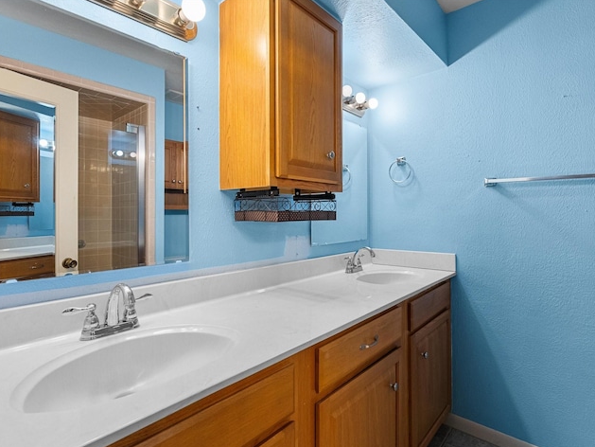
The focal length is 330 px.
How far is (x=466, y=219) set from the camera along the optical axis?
1894 mm

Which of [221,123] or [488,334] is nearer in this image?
[221,123]

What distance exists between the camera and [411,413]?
1.47 m

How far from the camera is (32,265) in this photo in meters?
0.93

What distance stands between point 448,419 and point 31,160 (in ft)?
7.70

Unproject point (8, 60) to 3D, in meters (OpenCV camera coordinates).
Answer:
(-0.80, -0.45, 0.90)

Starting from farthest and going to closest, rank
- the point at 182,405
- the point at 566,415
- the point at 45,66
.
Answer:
the point at 566,415
the point at 45,66
the point at 182,405

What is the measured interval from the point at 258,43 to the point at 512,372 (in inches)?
79.3

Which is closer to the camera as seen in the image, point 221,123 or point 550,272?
point 221,123

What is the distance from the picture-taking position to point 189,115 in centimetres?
127

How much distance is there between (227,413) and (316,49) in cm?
132

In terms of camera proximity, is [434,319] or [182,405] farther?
[434,319]

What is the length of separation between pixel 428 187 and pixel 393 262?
0.54 metres

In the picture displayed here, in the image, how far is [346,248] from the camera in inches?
83.7

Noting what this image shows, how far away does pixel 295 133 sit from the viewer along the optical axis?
1.26 m

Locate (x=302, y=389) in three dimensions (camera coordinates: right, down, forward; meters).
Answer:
(0.01, 0.46, 0.90)

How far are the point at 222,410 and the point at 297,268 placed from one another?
3.37 feet

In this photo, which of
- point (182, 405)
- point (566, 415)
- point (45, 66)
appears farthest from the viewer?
point (566, 415)

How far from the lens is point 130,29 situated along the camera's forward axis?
1.12 m

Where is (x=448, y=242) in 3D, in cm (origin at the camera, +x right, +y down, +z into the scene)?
(91, 12, 197)

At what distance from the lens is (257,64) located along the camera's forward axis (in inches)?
47.5

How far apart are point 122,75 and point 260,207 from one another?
697 millimetres

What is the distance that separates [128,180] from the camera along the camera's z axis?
3.70 feet
